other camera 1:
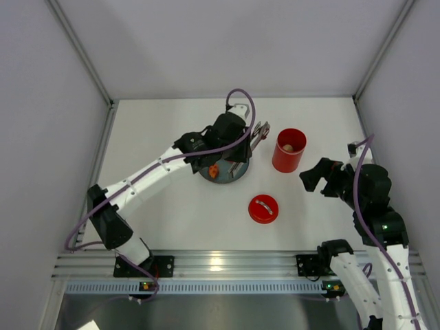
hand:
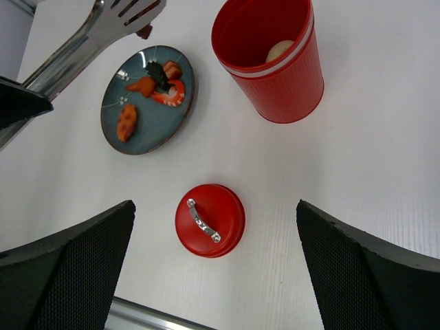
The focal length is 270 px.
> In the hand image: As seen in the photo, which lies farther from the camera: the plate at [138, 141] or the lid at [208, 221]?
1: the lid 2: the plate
2
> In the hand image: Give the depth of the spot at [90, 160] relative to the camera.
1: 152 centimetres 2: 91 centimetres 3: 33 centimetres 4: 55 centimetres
4
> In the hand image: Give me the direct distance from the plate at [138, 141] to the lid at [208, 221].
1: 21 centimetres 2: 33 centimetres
1
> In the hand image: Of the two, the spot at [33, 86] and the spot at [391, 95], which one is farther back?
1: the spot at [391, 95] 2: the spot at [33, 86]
1
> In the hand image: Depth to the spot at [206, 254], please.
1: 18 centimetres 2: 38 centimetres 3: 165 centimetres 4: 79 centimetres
2
